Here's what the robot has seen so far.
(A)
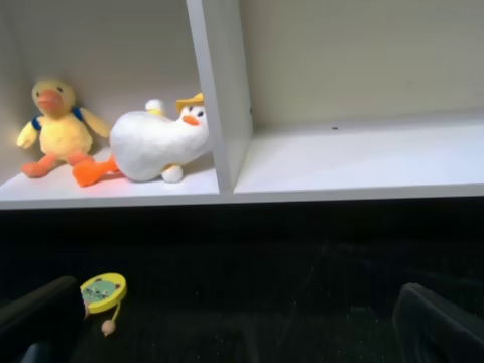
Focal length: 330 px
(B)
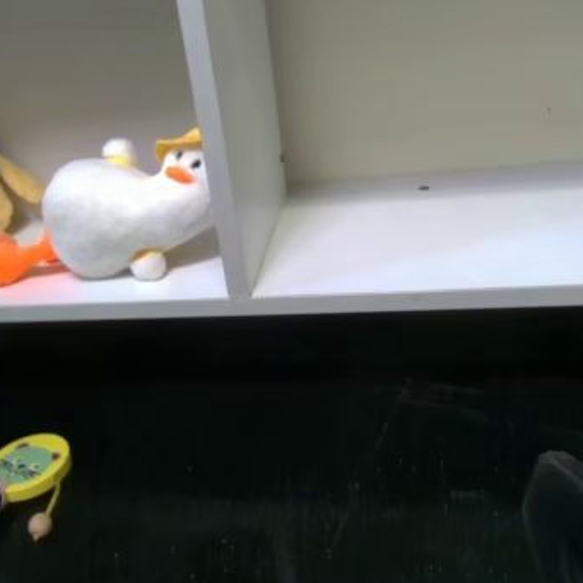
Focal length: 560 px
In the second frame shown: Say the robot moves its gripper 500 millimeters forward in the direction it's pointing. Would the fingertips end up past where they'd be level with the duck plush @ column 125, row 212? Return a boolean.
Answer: true
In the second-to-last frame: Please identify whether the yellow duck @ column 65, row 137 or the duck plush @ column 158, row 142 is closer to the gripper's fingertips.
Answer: the duck plush
